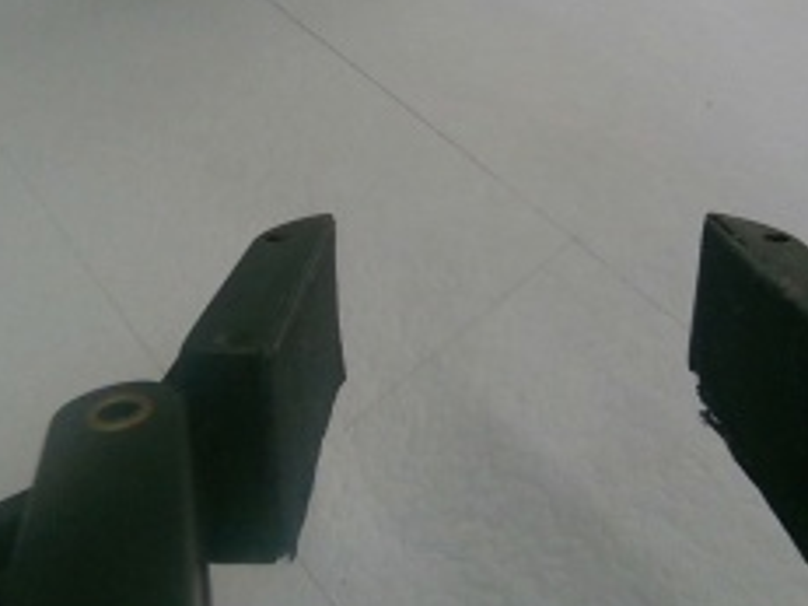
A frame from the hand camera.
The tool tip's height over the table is 5.7 cm.
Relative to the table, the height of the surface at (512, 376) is 0.0 cm.
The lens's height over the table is 15.2 cm.
